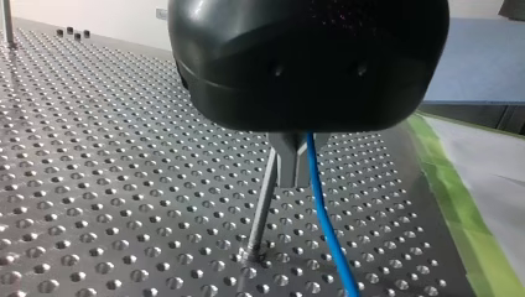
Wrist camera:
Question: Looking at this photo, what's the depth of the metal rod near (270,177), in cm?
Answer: Around 21.8 centimeters

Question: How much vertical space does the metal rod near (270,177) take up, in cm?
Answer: Around 7.2 centimeters

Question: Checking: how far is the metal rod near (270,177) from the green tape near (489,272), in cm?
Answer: Around 18.8 centimeters

